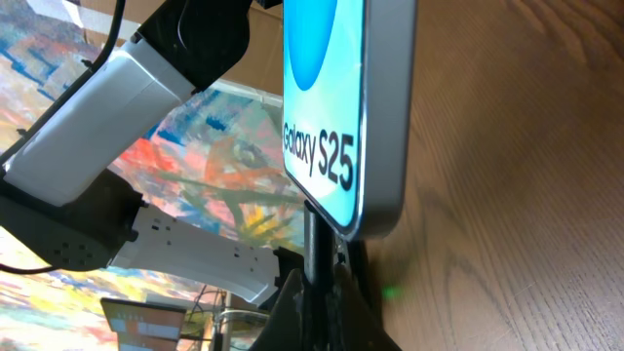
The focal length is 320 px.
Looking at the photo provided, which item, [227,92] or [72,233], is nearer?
[72,233]

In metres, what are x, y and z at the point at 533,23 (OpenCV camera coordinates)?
(0.233, -0.156, 0.325)

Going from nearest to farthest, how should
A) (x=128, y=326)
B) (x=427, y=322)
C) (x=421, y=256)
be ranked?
(x=427, y=322)
(x=421, y=256)
(x=128, y=326)

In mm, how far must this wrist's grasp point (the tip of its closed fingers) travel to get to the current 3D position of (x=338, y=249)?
477

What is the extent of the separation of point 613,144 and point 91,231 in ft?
1.495

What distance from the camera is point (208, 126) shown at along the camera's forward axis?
0.958m

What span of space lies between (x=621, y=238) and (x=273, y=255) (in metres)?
0.375

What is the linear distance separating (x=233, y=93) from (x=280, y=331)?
0.884m

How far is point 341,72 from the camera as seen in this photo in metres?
0.052

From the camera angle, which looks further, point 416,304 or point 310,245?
point 416,304

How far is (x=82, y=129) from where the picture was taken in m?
0.242

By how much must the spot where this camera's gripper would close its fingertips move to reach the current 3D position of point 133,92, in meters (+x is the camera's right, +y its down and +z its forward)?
(-0.126, -0.094, 0.131)

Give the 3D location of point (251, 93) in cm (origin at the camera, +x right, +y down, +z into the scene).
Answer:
(-16.1, -22.5, 87.8)

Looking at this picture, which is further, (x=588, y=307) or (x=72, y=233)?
(x=72, y=233)

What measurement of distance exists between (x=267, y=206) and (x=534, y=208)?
1.066 meters

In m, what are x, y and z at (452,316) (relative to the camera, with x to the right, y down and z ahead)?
(0.159, 0.157, 0.346)

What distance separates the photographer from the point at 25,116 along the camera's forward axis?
2.918 feet

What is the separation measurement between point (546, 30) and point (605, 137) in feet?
0.429

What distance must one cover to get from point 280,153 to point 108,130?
2.697 ft

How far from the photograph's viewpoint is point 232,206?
1.262 metres

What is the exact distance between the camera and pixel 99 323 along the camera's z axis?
2.053 meters

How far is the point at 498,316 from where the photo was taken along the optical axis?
0.297 meters

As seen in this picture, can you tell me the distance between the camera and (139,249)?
34.7cm

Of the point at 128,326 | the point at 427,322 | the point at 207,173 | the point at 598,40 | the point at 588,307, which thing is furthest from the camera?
the point at 128,326

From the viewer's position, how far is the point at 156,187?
44.91 inches

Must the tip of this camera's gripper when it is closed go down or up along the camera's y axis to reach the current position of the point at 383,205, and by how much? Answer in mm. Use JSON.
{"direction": "up", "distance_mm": 30}

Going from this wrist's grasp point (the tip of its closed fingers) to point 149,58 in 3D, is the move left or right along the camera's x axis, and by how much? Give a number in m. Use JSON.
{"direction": "left", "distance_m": 0.107}
